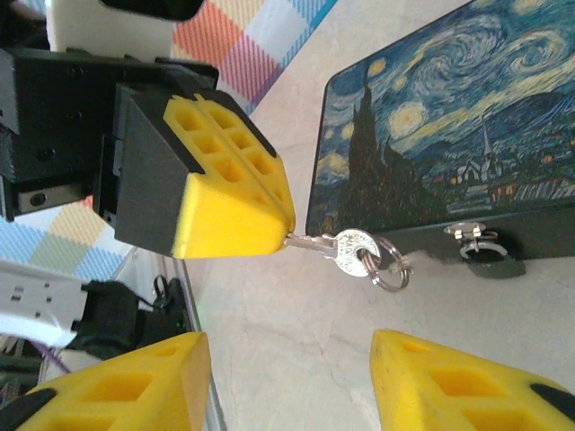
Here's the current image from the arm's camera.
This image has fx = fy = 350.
Prompt: Between the claim that the tiny dark padlock near (485, 256) is further left than the key near (352, 250) and the claim that the key near (352, 250) is further left than the tiny dark padlock near (485, 256), which is correct, the second claim or the first claim?
[A] the second claim
[B] the first claim
Response: [A]

Prompt: Which would survive longer if the image were gradually cropped from the left: the tiny dark padlock near (485, 256) or the key near (352, 250)?
[A] the key
[B] the tiny dark padlock
Response: [B]

